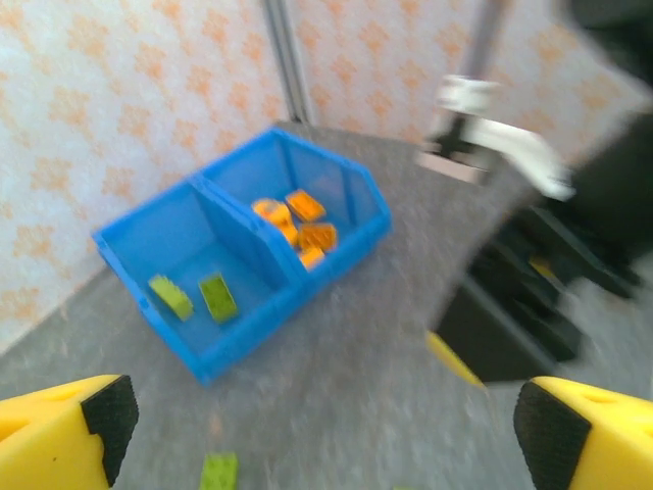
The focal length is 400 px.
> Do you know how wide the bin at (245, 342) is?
12.2 inches
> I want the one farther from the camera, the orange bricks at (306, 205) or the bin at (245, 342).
the orange bricks
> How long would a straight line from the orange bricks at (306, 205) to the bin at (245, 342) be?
9.6 inches
